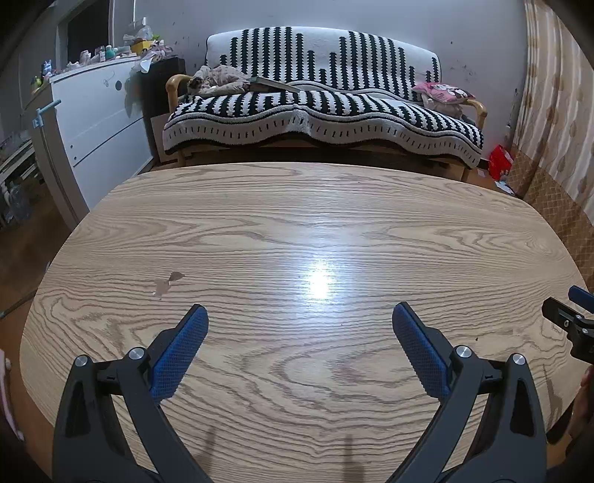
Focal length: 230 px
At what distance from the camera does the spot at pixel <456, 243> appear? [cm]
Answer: 28.8
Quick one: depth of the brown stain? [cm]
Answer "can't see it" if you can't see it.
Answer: 22.8
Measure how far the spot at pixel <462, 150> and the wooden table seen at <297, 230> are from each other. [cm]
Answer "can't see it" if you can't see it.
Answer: 114.4
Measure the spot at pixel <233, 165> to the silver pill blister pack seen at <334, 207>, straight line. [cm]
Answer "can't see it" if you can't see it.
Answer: can't see it
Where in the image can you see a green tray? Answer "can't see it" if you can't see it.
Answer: can't see it
